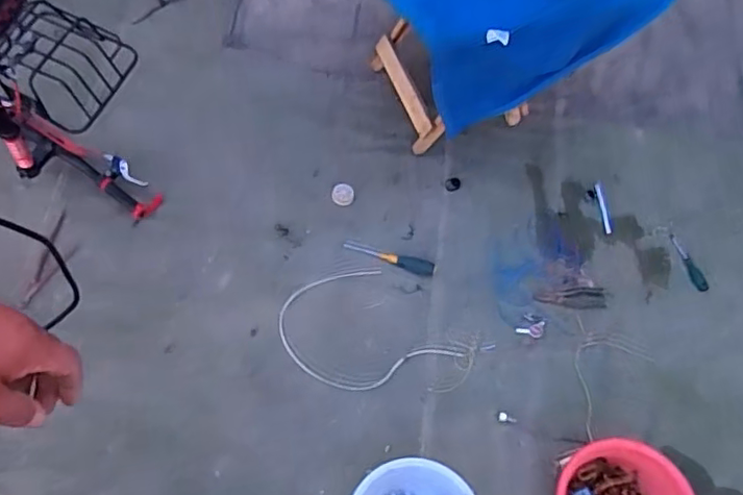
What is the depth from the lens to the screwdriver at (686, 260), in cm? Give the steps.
Edge pixels: (674, 235), (703, 293)
True size across the line of sight ~ 15.1 cm
Size in pixels = sqrt((703 - 674)**2 + (293 - 235)**2) = 65 px
Focal length ~ 620 px
Distance = focal length * true size / size in pixels = 620 * 15.1 / 65 = 144.0 cm
